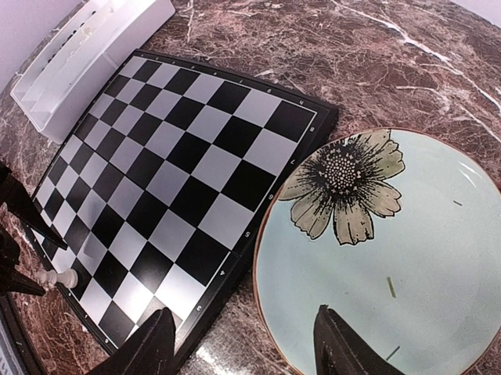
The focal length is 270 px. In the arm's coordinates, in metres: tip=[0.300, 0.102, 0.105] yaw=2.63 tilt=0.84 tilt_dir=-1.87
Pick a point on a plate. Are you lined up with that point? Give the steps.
Plate: pixel (380, 232)
Going straight down, the gripper lands at: (272, 308)
Offset right in the picture ≈ 0.078 m
Offset up in the picture ≈ 0.047 m
Picture right, in the arm's axes = (cos(yaw), sin(yaw)) = (cos(2.63), sin(2.63)) = (-0.872, 0.490)
Picture up, in the arm's axes = (-sin(yaw), cos(yaw)) = (-0.490, -0.872)
Move = offset right × picture right + offset up × picture up = 0.078 × (-0.872, 0.490) + 0.047 × (-0.490, -0.872) = (-0.091, -0.003) m
Target = tip + move = (0.300, 0.102) + (-0.091, -0.003) = (0.209, 0.099) m
Length of the move = √((-0.091)² + (-0.003)²) = 0.091 m
Lined up (within 0.02 m)? 0.091 ≥ 0.02, so no
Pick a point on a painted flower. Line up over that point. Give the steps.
Painted flower: pixel (340, 183)
Going straight down, the gripper lands at: (272, 308)
Offset right in the picture ≈ 0.052 m
Offset up in the picture ≈ 0.085 m
Picture right, in the arm's axes = (cos(yaw), sin(yaw)) = (cos(2.63), sin(2.63)) = (-0.872, 0.490)
Picture up, in the arm's axes = (-sin(yaw), cos(yaw)) = (-0.490, -0.872)
Move = offset right × picture right + offset up × picture up = 0.052 × (-0.872, 0.490) + 0.085 × (-0.490, -0.872) = (-0.087, -0.049) m
Target = tip + move = (0.300, 0.102) + (-0.087, -0.049) = (0.213, 0.053) m
Length of the move = √((-0.087)² + (-0.049)²) = 0.100 m
Lined up before the move (within 0.02 m)? 0.100 ≥ 0.02, so no
